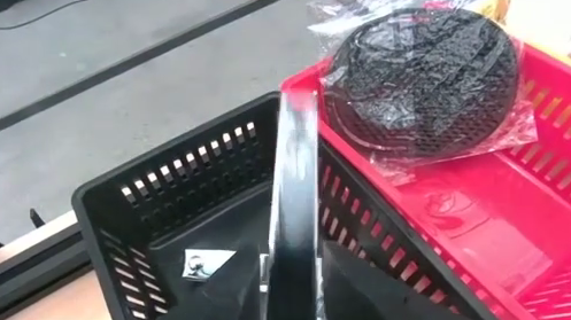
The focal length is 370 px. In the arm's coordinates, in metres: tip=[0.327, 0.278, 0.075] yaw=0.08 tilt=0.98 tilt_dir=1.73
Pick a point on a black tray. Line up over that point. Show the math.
Black tray: at (182, 200)
Spot straight below the gripper: (296, 257)
Offset right in the picture: about -0.060 m
Offset up in the picture: about 0.063 m
Picture right, in the arm's axes = (cos(yaw), sin(yaw)) = (cos(0.08), sin(0.08)) = (0.997, 0.080)
Picture up, in the arm's axes = (-sin(yaw), cos(yaw)) = (-0.080, 0.997)
Move = offset right * picture right + offset up * picture up = -0.060 * (0.997, 0.080) + 0.063 * (-0.080, 0.997) = (-0.065, 0.058) m
New position = tip + move = (0.327, 0.278) + (-0.065, 0.058) = (0.262, 0.336) m
Distance to move = sqrt((-0.065)^2 + 0.058^2) = 0.087 m
Lined up before the move (within 0.02 m)? 0.087 >= 0.02, so no
